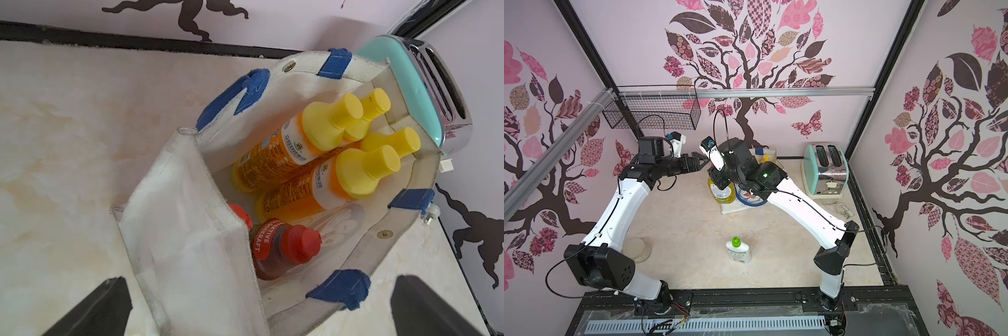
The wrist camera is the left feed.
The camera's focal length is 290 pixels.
1. Which of the red bottle @ (271, 246) and the shopping bag @ (195, 241) is closer to the fingertips?
the shopping bag
